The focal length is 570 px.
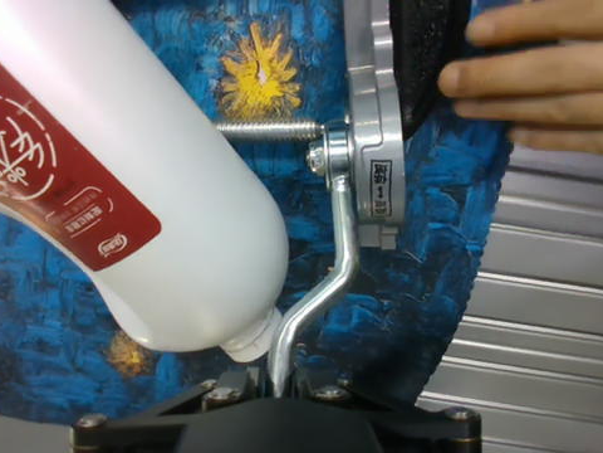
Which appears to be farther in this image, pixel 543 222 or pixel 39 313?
pixel 39 313

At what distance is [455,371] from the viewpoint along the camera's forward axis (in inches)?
16.77

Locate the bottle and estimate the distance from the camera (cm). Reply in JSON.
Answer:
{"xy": [69, 165], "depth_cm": 22.1}

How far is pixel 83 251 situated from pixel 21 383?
0.277 metres

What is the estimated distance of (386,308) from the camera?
39.5cm

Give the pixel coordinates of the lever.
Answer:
(315,301)

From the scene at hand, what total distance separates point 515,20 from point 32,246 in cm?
32.6

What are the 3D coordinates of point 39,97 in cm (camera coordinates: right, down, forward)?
(-9.8, -4.8, 21.0)

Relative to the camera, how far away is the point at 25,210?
0.774ft

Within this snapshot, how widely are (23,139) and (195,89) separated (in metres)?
0.120

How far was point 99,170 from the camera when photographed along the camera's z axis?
224mm

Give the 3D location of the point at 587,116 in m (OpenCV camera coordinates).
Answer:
(0.126, -0.049, 0.255)

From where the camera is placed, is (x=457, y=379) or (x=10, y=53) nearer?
(x=10, y=53)

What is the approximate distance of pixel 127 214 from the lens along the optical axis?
23.4 cm

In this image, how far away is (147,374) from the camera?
1.459 feet

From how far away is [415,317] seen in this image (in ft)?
1.289

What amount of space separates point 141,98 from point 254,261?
0.292 ft

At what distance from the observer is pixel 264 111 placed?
12.77 inches
